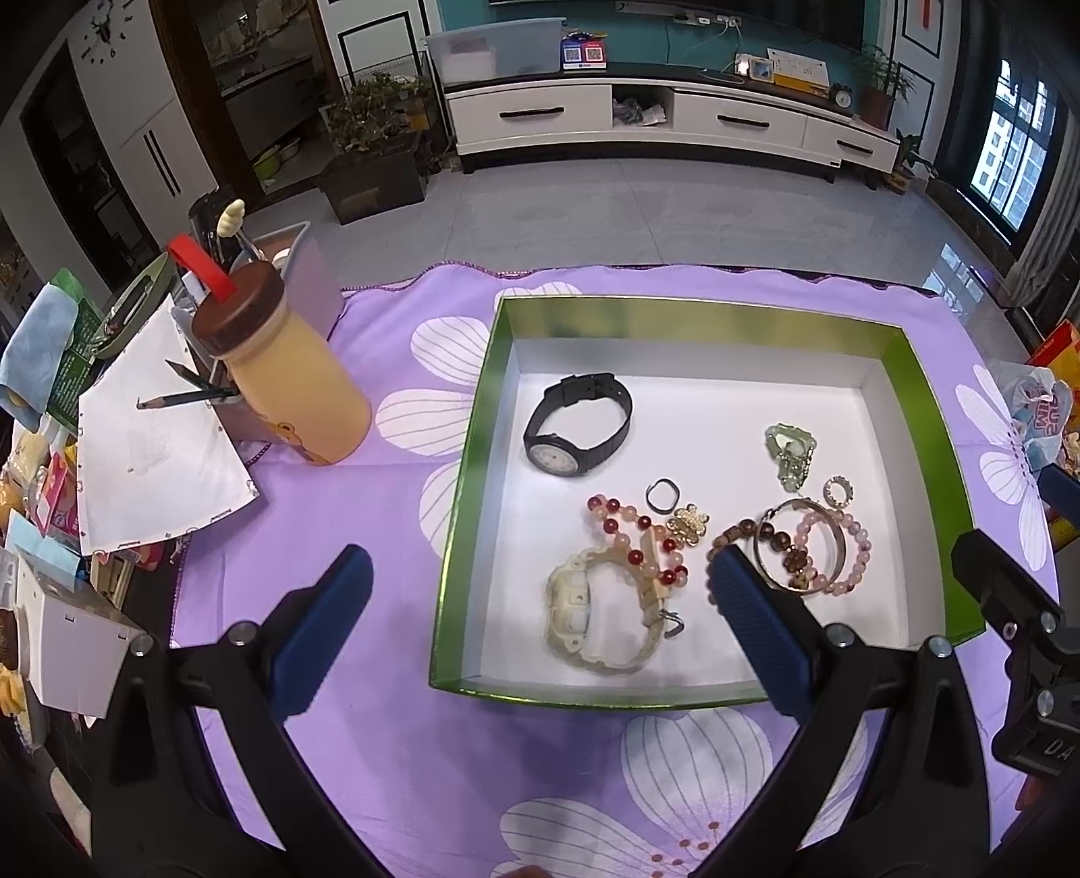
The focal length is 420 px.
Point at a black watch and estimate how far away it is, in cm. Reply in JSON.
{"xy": [549, 452], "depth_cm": 23.4}
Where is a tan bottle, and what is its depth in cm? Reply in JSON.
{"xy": [283, 367], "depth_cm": 20.6}
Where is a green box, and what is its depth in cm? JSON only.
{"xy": [710, 373], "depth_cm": 26.9}
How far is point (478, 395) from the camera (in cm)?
19.9
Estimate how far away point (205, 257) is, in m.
0.159
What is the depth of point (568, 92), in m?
1.136
